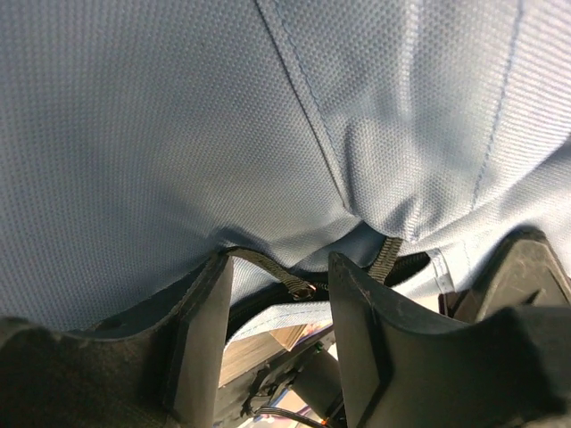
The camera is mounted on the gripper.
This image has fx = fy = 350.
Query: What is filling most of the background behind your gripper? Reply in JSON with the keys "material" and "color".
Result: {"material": "fabric", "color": "grey-blue"}
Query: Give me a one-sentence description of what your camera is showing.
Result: Two dark gripper fingers are beside a large piece of grey-blue textured fabric with stitched seams and a dark strap or trim, with some cluttered items partly visible below it.
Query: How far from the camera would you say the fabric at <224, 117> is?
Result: Around 9.6 centimetres.
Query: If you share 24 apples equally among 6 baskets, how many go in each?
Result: Four apples
